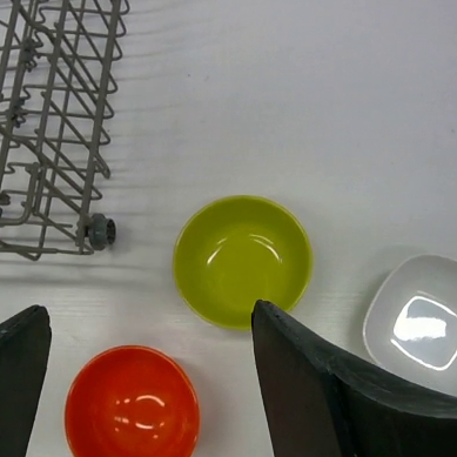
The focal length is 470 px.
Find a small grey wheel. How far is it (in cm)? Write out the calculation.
Position in the image: (100, 230)
Edges: (101, 214), (101, 249)
Size in the image = 249 - 214 = 35 px
Real size ≈ 3.3 cm
Distance = focal length × real size / size in the image = 470 × 3.3 / 35 = 44.3 cm
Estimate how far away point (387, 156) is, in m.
0.421
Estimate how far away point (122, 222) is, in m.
0.469
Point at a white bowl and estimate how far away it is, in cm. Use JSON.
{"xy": [444, 327], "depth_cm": 36.8}
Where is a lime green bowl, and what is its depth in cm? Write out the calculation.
Position in the image: (243, 251)
Edges: (180, 290), (303, 230)
Size in the image = √((303 - 180)² + (290 - 230)²) = 137 px
Real size ≈ 11.3 cm
Distance = focal length × real size / size in the image = 470 × 11.3 / 137 = 38.8 cm
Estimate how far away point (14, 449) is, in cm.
11.4
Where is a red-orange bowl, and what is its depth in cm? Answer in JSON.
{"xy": [132, 404], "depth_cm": 40.4}
